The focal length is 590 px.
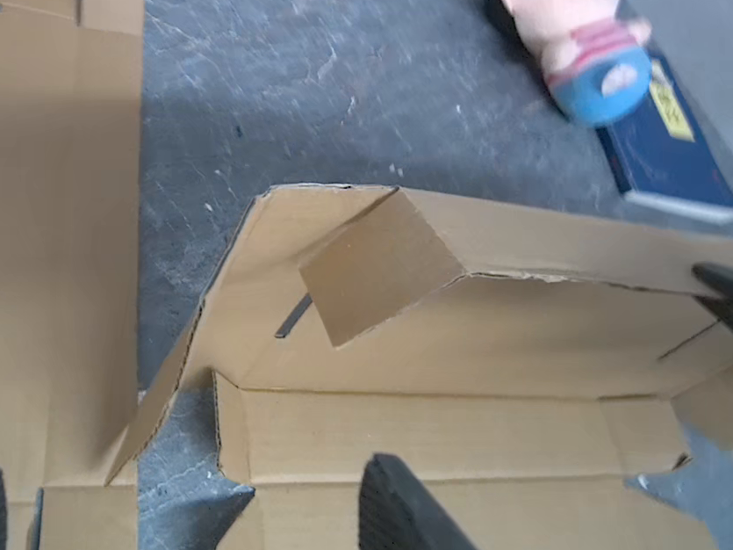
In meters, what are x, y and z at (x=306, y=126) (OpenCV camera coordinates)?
(-0.044, -0.103, 0.440)

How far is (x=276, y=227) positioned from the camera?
8.57 inches

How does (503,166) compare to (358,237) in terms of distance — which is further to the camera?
(503,166)

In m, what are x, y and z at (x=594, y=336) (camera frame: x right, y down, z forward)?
(0.119, 0.028, 0.396)

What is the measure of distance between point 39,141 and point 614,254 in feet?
0.960

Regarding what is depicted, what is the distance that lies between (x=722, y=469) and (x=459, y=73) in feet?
1.091

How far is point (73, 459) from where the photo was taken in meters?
0.276

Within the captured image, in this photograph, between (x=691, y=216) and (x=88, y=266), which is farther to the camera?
(x=691, y=216)

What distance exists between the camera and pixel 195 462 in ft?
1.031

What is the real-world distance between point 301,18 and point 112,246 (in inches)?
10.36

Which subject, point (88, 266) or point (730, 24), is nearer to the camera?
point (88, 266)

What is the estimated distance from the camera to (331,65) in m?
0.478

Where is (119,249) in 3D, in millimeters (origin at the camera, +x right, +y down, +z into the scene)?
(-141, -12, 322)

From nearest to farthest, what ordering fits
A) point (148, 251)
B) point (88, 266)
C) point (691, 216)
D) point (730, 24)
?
point (88, 266), point (148, 251), point (691, 216), point (730, 24)

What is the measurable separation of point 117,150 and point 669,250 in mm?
282

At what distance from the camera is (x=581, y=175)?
1.974ft

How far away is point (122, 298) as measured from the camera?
31.4 cm

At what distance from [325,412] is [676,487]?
0.883 ft

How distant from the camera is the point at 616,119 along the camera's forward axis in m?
0.651

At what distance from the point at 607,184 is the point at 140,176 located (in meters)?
0.442

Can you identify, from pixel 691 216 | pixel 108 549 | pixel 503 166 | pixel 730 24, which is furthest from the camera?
pixel 730 24

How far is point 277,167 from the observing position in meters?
0.412

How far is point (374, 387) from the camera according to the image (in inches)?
15.22
